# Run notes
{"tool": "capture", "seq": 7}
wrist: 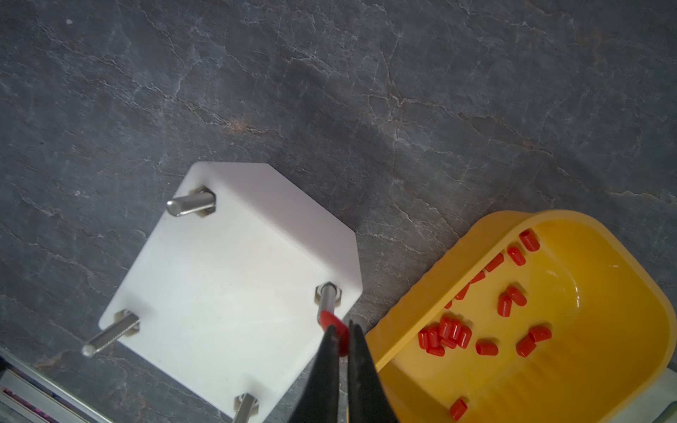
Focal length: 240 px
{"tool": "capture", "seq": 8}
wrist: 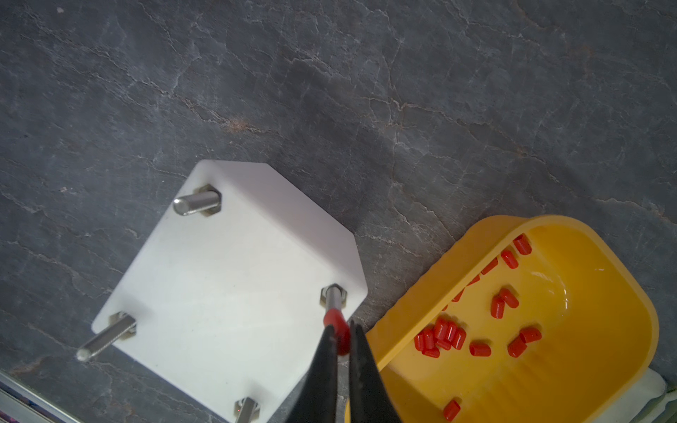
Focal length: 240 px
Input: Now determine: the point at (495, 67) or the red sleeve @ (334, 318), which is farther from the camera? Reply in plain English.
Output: The point at (495, 67) is farther.
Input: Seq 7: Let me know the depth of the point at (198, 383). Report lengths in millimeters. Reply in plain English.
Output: It's roughly 136 mm from the lens.
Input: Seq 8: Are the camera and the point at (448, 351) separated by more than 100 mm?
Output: yes
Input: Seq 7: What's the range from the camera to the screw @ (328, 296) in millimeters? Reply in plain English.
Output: 118 mm.
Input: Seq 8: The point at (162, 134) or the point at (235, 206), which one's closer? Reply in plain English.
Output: I'd say the point at (235, 206).
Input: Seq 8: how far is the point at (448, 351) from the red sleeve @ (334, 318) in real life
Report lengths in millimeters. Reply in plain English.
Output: I get 220 mm.
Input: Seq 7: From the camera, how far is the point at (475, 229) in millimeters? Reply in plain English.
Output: 216 mm or so.
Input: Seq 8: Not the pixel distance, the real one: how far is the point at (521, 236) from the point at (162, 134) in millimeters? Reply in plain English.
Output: Looks like 353 mm.
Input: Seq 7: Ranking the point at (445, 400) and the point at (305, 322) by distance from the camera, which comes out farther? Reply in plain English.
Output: The farther one is the point at (445, 400).
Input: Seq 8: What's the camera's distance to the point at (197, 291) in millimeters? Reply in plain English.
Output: Depth: 123 mm.
